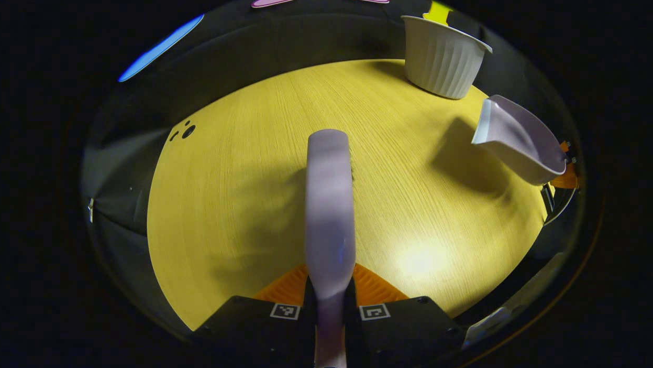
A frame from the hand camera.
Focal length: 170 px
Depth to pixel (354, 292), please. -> Measured from the camera, pixel (354, 292) is 8.6 cm away.
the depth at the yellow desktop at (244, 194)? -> The depth at the yellow desktop at (244, 194) is 21.2 cm.
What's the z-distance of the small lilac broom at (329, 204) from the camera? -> In this image, the depth of the small lilac broom at (329, 204) is roughly 11.3 cm.
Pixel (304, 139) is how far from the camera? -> The distance from the camera to pixel (304, 139) comes out to 24.5 cm.
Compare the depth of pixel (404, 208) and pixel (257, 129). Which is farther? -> Comparing pixel (257, 129) and pixel (404, 208), the more distant object is pixel (257, 129).
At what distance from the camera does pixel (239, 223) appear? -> Pixel (239, 223) sits 19.3 cm from the camera.
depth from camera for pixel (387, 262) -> The estimated depth of pixel (387, 262) from the camera is 15.5 cm.
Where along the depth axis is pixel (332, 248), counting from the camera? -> From the lens, pixel (332, 248) is about 10.1 cm away.
